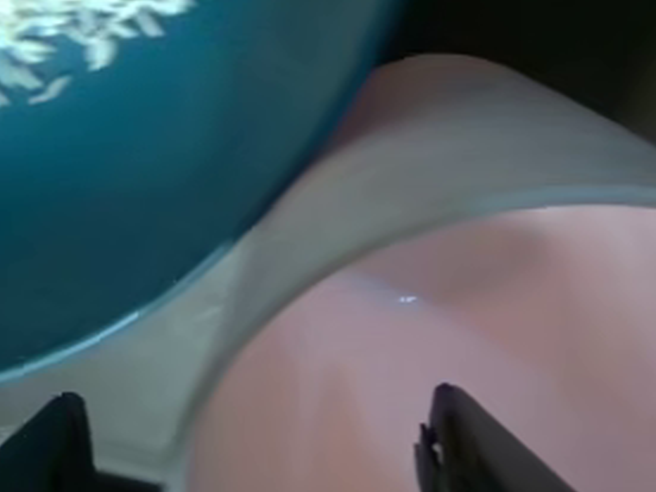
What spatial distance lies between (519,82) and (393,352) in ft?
0.190

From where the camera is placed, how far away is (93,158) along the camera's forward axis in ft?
0.478

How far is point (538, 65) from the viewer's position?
0.146 meters

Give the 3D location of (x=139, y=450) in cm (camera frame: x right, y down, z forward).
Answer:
(-4.7, 5.0, 19.2)

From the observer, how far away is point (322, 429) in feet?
0.442

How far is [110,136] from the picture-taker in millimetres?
145

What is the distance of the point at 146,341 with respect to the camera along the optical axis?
0.176 metres

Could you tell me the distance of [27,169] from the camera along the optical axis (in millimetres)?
149

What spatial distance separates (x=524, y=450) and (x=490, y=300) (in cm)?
8.3

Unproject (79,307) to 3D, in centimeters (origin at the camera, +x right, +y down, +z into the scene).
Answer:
(-4.0, 1.0, 12.1)

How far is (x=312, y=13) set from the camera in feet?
0.384

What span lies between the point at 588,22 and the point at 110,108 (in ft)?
0.294

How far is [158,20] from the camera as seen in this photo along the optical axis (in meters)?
0.136

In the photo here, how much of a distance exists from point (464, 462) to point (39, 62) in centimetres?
10.6

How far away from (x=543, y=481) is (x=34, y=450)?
4.8 cm

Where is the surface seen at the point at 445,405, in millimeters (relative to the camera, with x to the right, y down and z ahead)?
(13, 18, 92)

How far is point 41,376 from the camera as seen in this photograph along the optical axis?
0.181 meters

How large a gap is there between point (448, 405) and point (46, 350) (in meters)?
0.062
